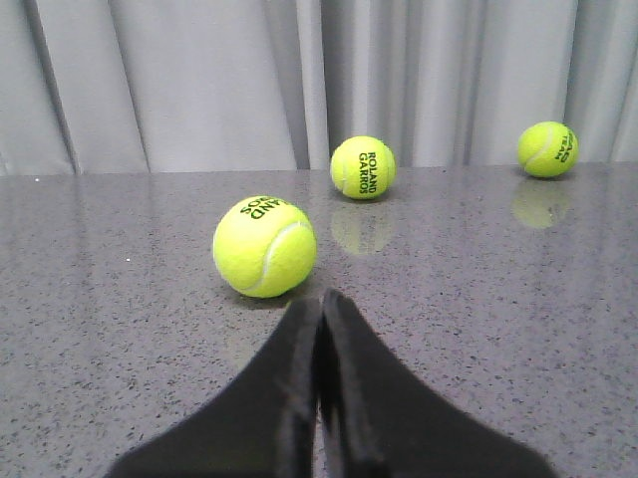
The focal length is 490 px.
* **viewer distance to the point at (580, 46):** 61.6 cm
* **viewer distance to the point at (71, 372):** 26.7 cm
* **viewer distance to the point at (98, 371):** 26.6 cm
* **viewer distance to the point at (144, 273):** 38.0 cm
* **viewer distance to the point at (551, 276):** 35.2 cm
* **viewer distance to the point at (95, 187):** 61.4 cm
